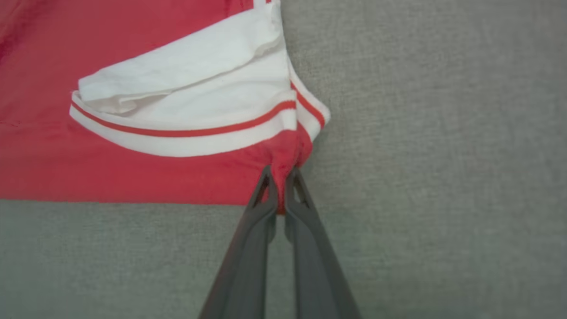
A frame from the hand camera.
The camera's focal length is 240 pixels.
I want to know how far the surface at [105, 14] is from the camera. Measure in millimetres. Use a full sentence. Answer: From the viewpoint of this photo, the surface at [105, 14] is 159 mm away.
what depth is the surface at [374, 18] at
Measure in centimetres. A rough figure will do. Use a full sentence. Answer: From the viewpoint of this photo, the surface at [374, 18] is 13 cm away.
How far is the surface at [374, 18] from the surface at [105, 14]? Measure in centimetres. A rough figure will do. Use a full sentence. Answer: The estimated distance from the surface at [105, 14] to the surface at [374, 18] is 18 cm.
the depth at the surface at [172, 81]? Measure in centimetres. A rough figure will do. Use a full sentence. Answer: The depth of the surface at [172, 81] is 13 cm.
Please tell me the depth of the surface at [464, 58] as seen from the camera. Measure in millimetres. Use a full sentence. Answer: The surface at [464, 58] is at a depth of 118 mm.
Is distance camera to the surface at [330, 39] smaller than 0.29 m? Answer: yep
